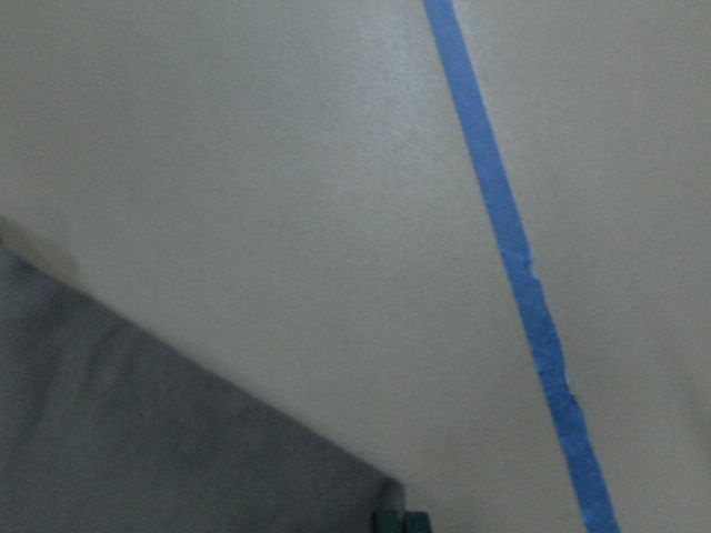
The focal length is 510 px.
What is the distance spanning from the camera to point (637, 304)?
171 mm

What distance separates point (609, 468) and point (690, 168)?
10.5 cm

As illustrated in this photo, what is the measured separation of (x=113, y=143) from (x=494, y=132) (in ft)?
0.464

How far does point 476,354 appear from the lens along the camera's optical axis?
0.566 feet

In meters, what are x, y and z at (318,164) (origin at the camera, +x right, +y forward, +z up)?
(-0.014, 0.187, 0.036)

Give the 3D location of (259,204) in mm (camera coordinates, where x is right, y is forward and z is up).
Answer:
(-35, 186, 22)

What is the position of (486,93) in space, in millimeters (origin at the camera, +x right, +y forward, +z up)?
(47, 187, 62)

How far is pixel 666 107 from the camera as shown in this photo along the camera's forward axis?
180 millimetres

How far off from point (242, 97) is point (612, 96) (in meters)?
0.134

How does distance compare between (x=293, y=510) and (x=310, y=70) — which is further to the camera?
(x=310, y=70)

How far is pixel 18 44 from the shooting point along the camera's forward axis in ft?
0.664

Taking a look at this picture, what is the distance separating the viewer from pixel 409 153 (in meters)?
0.185

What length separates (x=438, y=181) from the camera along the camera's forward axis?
183mm

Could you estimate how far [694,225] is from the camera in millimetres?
173

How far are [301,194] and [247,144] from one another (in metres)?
0.028

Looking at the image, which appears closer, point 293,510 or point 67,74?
point 293,510

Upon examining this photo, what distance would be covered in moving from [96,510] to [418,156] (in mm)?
165

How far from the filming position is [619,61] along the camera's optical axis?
18.4cm

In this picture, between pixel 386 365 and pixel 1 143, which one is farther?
pixel 1 143

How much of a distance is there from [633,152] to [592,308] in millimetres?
57

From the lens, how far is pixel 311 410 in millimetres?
174
